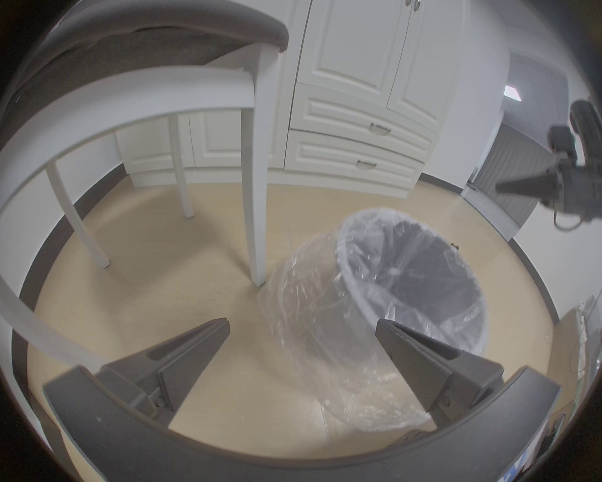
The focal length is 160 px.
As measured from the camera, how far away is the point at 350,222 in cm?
20.0

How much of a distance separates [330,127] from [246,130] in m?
0.583

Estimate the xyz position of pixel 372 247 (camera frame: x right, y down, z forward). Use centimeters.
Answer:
(10.9, 0.9, 23.3)

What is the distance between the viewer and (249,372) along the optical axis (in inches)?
9.43

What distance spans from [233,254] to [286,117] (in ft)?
1.793

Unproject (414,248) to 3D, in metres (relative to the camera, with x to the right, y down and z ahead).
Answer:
(0.191, 0.011, 0.239)

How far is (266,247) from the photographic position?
0.468 m

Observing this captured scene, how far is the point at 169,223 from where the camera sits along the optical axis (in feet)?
1.532

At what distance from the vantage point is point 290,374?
251 millimetres

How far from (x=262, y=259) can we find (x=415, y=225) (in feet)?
0.929

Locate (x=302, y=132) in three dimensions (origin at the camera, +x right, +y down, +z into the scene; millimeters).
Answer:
(8, -447, 590)

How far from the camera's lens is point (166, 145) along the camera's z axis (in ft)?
1.653

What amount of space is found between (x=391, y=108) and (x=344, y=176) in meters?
0.397

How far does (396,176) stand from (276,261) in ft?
2.666

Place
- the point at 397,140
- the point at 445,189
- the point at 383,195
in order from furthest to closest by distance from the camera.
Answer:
the point at 445,189 > the point at 383,195 > the point at 397,140

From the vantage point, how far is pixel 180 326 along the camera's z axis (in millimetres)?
268

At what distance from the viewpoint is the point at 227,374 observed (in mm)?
229

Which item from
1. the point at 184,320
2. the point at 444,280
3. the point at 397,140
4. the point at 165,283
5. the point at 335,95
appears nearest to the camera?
the point at 444,280

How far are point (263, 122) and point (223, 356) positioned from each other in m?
0.378

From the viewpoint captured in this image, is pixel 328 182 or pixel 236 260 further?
pixel 328 182

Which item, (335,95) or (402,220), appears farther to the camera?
(335,95)

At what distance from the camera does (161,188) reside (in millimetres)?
608

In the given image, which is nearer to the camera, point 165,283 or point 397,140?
point 165,283
